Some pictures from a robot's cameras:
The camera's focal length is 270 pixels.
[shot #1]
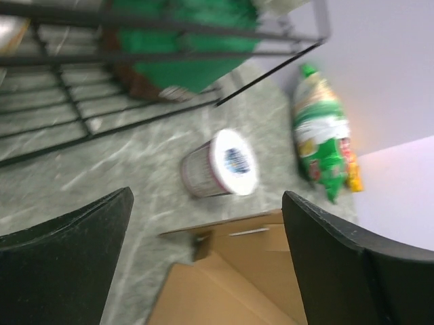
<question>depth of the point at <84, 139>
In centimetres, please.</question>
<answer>~22.9cm.</answer>
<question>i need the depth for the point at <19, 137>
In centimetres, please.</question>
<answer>~19.4cm.</answer>
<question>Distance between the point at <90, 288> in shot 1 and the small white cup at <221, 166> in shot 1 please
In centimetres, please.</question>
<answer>~17.2cm.</answer>
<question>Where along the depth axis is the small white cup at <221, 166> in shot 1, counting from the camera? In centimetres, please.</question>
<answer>~25.9cm.</answer>
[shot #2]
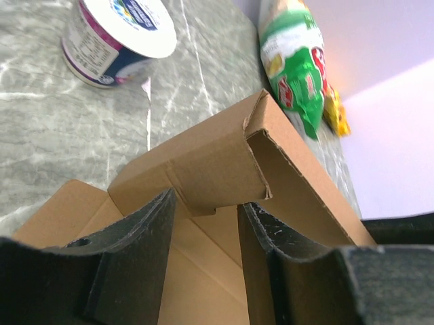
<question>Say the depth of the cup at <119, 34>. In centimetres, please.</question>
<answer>~16.3cm.</answer>
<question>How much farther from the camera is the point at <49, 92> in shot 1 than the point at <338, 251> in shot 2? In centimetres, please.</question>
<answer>18.4cm.</answer>
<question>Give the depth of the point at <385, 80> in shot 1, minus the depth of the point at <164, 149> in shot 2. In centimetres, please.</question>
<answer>43.0cm.</answer>
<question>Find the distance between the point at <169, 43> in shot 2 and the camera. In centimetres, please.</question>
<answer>~19.6cm.</answer>
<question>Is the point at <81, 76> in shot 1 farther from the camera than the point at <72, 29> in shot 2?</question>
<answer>Yes.</answer>
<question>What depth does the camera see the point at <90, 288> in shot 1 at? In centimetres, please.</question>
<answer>~10.3cm.</answer>
